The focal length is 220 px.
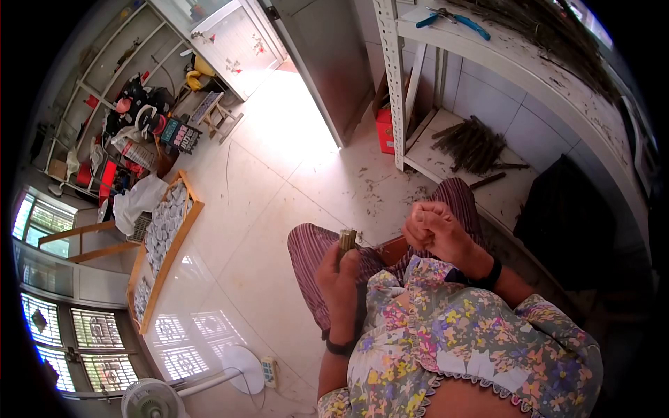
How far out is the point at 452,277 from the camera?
337 mm

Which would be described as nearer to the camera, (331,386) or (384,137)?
(331,386)

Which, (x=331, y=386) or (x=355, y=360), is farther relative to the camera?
(x=331, y=386)

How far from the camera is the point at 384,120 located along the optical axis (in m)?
0.916

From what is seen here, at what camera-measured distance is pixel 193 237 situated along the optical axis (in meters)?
1.426

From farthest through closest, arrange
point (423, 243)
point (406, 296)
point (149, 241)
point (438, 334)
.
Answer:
point (149, 241), point (406, 296), point (423, 243), point (438, 334)

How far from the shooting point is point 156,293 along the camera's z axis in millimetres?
1371

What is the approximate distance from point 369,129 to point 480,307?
121.6 cm

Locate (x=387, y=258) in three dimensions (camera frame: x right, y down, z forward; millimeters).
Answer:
(133, 102, 578)

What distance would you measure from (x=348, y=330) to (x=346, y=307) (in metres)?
0.047

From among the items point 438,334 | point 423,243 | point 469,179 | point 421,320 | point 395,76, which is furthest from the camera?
point 469,179

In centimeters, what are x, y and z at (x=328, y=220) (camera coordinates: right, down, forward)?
(-5.8, -0.3, 113.2)

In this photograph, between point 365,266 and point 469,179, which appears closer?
point 365,266

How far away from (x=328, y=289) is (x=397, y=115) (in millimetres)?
656

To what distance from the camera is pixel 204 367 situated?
206.9cm

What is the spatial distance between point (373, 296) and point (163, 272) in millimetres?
1926

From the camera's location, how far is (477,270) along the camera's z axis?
0.891 feet

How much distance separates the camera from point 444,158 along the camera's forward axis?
0.884m

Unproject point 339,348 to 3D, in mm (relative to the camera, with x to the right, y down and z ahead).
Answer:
(0, 213, 312)

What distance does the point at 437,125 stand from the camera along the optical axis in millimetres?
935

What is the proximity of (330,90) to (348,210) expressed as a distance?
24.12 inches

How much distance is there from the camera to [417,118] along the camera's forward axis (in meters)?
1.035

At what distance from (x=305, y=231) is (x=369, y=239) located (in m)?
0.498
